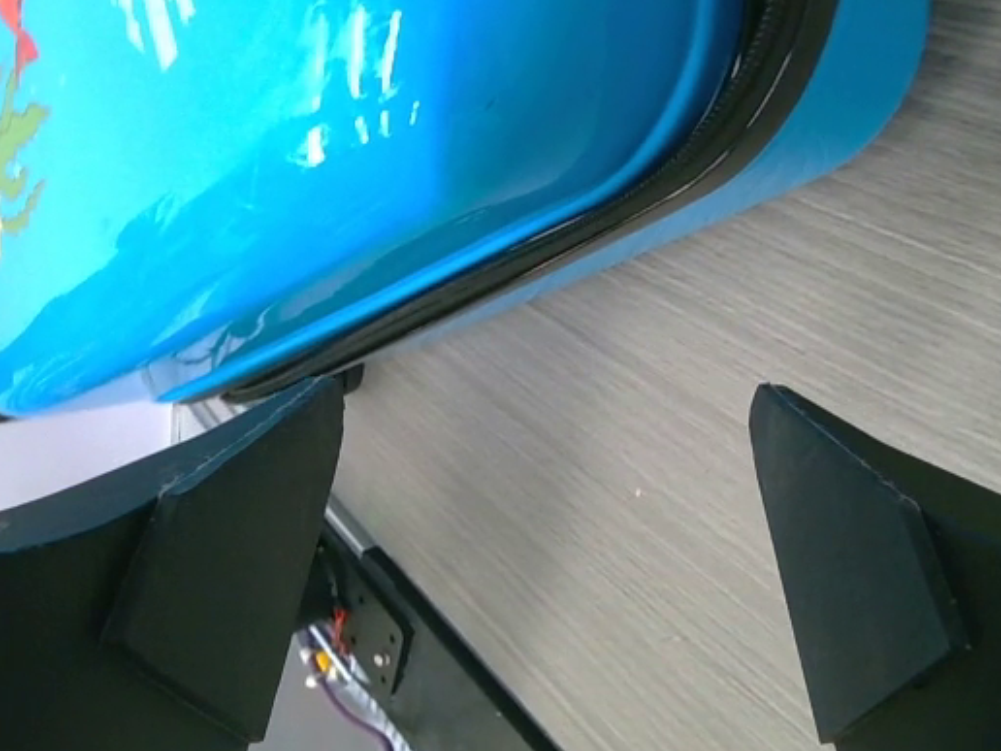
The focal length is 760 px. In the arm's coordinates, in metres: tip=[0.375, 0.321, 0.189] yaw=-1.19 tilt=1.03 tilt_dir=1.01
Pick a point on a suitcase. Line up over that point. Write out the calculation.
Suitcase: pixel (291, 103)
Where the gripper would land: (880, 313)
Gap right in the image ≈ -0.052 m
Gap up in the image ≈ 0.058 m
Image right, in the arm's axes = (cos(yaw), sin(yaw)) = (cos(-1.19), sin(-1.19)) = (0.372, -0.928)
Image up, in the arm's axes = (-sin(yaw), cos(yaw)) = (0.928, 0.372)
Move = gap right × image right + gap up × image up = -0.052 × (0.372, -0.928) + 0.058 × (0.928, 0.372) = (0.034, 0.070) m
Target = tip + move = (0.375, 0.321) + (0.034, 0.070) = (0.409, 0.391) m
Length of the move = √(0.034² + 0.070²) = 0.078 m
Lined up before the move (within 0.02 m)? 0.078 ≥ 0.02, so no
